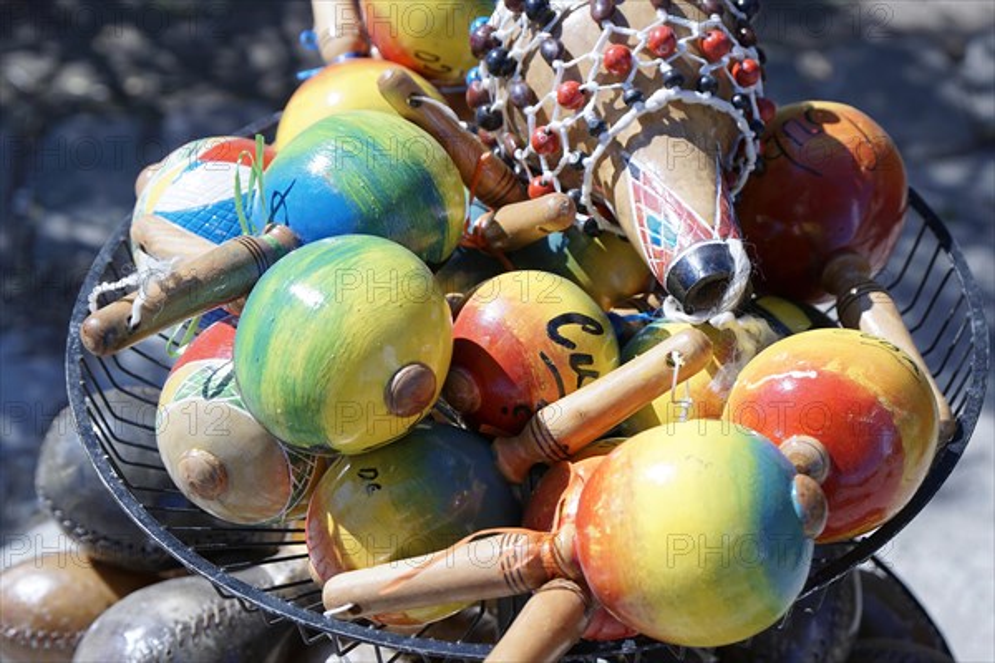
how far away is the metal wire basket located at 299,602 from the wooden maraca handle located at 451,574

0.200 m

how far away is the painted ball located at 694,534 from the point at 745,70

0.230 m

how far away is the point at 791,256 from the point at 655,128

0.098 m

From the camera's viewpoint, is the painted ball located at 694,534 closer in than the point at 745,70?

yes

Give the depth of the metal wire basket located at 299,602 relative to the camera.

0.884 m

closer one? the point at 655,128 / the wooden maraca handle located at 451,574

the wooden maraca handle located at 451,574

Checking: how far is the point at 423,216 from my camera right now?

0.791 m

